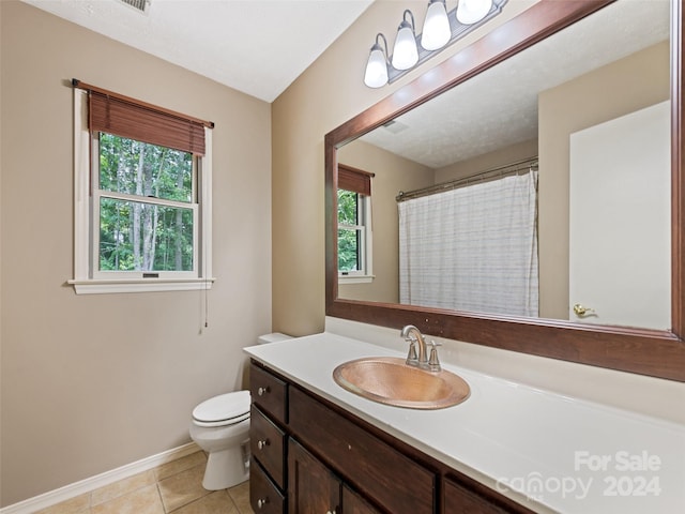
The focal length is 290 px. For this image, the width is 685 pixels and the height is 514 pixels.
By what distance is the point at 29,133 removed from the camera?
1.56m

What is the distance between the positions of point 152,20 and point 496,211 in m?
2.13

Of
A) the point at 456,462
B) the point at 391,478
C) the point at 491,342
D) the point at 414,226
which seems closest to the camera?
the point at 456,462

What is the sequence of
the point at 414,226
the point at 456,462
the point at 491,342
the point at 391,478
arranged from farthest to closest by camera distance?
the point at 414,226 > the point at 491,342 > the point at 391,478 > the point at 456,462

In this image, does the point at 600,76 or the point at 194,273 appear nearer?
the point at 600,76

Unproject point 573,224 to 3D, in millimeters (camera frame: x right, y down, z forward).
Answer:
(694, -98, 886)

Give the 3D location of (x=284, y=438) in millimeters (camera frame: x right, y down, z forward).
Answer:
(-233, 726, 1179)

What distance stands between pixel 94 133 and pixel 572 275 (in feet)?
8.20

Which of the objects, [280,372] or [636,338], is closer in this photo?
[636,338]

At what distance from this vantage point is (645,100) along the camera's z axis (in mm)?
770

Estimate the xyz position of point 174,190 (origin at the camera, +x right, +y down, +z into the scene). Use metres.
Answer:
(-1.19, -0.48, 2.10)

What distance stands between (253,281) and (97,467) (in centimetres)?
143

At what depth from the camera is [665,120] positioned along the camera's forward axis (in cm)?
74

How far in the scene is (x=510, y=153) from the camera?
1.06 m

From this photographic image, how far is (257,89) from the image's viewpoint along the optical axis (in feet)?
7.61

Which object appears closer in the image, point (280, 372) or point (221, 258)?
point (280, 372)

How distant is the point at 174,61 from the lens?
202 centimetres

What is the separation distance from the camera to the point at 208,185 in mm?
2154

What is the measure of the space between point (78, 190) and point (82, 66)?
0.72 meters

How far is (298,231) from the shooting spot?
7.11 ft

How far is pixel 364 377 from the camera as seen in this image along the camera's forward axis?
1191mm

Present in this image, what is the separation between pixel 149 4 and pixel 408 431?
7.61ft

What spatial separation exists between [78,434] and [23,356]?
0.54m
